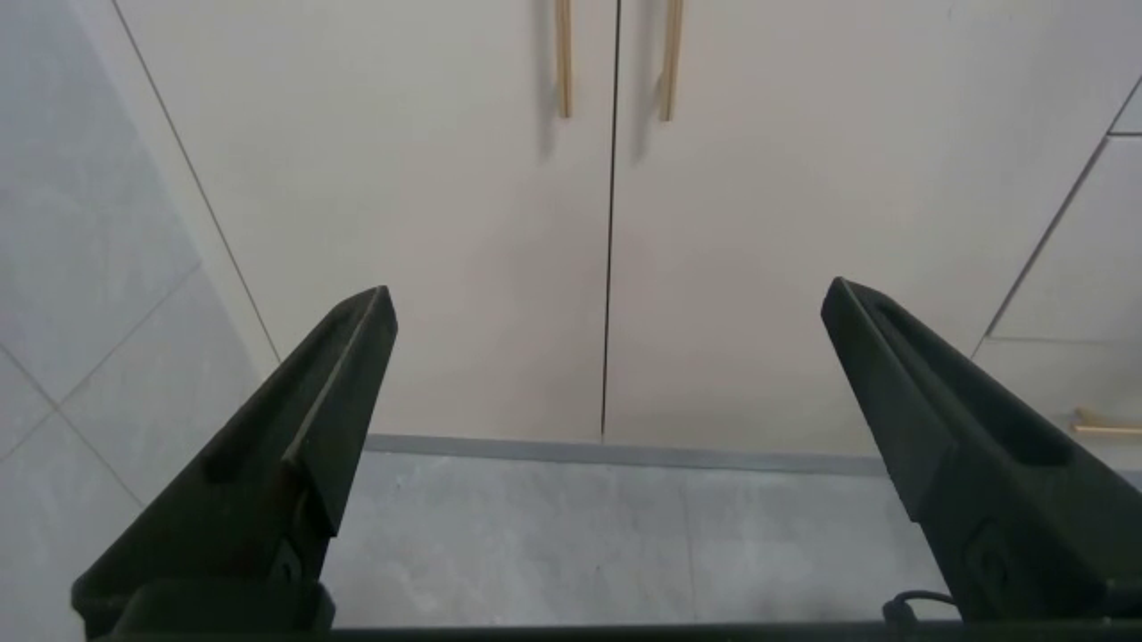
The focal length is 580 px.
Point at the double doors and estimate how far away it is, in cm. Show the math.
Pixel: (750, 213)
Edge pixels: (218, 226), (1046, 226)
Apparent size = 1046 - 218 = 828 px
Actual size: about 79.9 cm
Depth = focal length * actual size / apparent size = 580 * 79.9 / 828 = 56.0 cm
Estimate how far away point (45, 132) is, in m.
0.445
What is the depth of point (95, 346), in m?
0.500
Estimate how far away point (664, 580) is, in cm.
73.3
